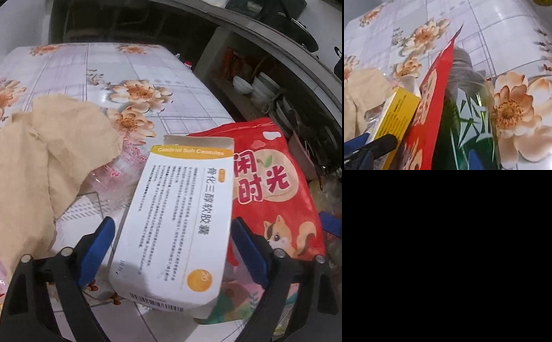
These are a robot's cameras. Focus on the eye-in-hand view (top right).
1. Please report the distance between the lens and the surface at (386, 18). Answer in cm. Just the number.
55.2
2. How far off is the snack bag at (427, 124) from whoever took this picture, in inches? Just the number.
5.8
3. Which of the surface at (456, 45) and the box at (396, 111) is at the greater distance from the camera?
surface at (456, 45)
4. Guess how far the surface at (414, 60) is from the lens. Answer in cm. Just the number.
35.0
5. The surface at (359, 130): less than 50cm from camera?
yes
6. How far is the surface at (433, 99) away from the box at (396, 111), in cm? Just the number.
7.4
